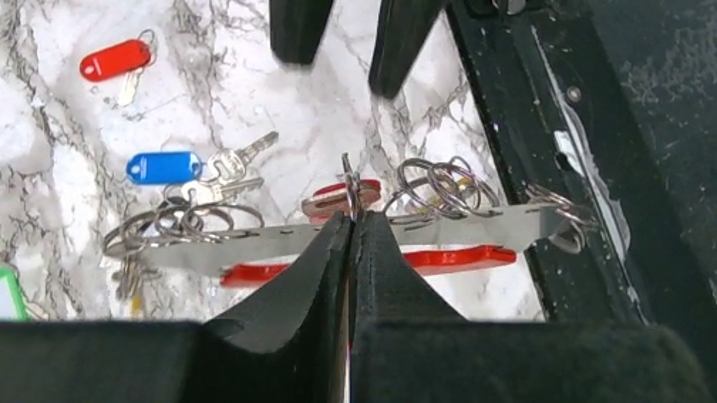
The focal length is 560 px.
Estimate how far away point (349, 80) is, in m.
0.425
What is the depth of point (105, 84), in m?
0.391
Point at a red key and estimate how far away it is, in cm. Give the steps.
Pixel: (127, 56)
Opposite edges: (82, 71), (149, 49)
Apparent span = sqrt((149 - 82)^2 + (71 - 49)^2) = 71 px
True span ≈ 4.8 cm
Depth = focal length * true span / apparent span = 560 * 4.8 / 71 = 37.9 cm
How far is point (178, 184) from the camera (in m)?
0.374
